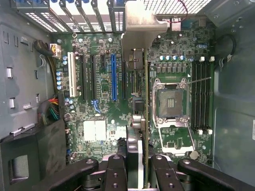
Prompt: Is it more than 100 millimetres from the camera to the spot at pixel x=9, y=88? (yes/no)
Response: yes

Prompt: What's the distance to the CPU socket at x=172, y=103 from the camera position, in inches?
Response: The depth is 12.8 inches.

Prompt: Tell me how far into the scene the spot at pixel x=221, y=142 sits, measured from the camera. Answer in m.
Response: Somewhere near 0.304 metres.

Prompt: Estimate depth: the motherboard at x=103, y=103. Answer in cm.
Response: The depth is 32.1 centimetres.

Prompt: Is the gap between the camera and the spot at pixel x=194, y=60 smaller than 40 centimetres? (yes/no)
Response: yes

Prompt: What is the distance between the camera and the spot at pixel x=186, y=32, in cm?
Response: About 31.4 centimetres.

